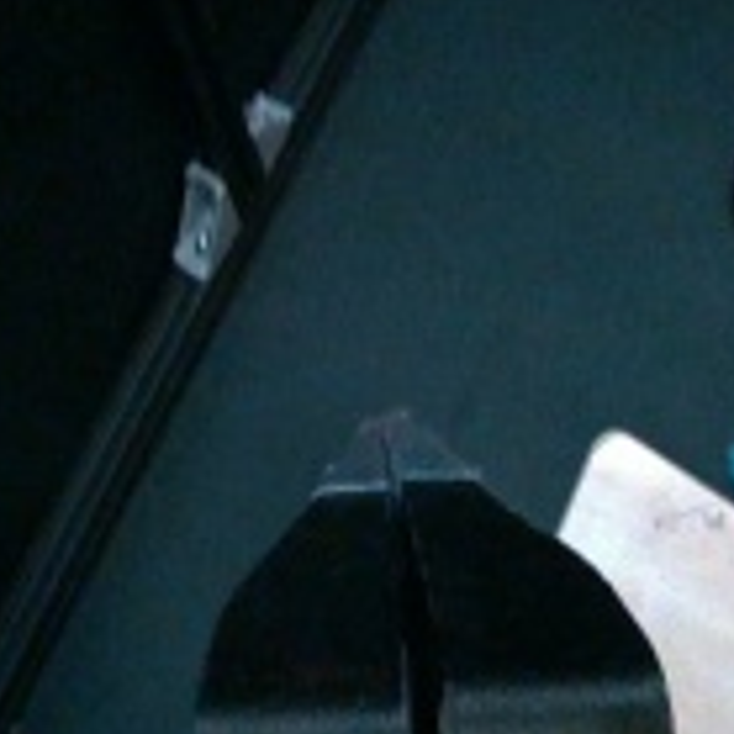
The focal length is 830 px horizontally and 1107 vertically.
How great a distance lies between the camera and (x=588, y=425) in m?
0.36

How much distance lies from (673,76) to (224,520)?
0.884 feet

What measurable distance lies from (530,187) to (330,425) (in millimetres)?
130

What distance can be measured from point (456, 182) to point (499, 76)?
0.05 metres

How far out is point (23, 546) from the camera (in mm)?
355

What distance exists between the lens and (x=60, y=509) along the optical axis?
36.3 cm

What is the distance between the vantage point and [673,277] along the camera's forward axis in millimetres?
380

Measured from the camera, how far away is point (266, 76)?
0.41 metres

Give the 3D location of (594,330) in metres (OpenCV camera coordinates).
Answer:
(0.102, -0.013, 0.377)

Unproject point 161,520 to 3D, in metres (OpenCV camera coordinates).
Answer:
(-0.093, 0.052, 0.373)

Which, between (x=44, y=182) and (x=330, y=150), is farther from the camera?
(x=330, y=150)

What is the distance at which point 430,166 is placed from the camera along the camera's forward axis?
409mm

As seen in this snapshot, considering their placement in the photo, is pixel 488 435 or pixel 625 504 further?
pixel 488 435

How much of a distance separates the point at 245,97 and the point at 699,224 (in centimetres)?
21.9

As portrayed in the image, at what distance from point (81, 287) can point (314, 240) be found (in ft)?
0.38

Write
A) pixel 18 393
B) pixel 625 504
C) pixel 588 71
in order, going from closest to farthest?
pixel 625 504
pixel 18 393
pixel 588 71

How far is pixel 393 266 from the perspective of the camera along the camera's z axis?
15.59 inches

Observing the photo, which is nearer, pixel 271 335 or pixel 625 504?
pixel 625 504

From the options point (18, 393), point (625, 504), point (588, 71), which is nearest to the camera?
point (625, 504)

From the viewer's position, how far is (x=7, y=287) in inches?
11.69

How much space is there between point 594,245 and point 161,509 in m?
0.22

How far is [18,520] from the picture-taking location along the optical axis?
1.136 feet

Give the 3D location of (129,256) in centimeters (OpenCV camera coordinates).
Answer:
(-10.4, -3.6, 35.7)
